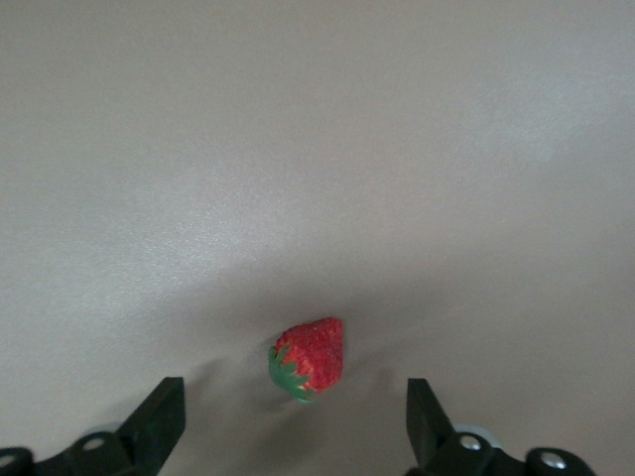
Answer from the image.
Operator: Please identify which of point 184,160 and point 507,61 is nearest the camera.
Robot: point 184,160
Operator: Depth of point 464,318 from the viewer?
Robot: roughly 0.198 m
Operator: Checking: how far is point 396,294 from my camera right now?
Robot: roughly 0.193 m
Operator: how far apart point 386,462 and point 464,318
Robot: roughly 0.081 m
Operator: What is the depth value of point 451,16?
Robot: roughly 0.215 m
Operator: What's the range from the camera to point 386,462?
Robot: roughly 0.185 m
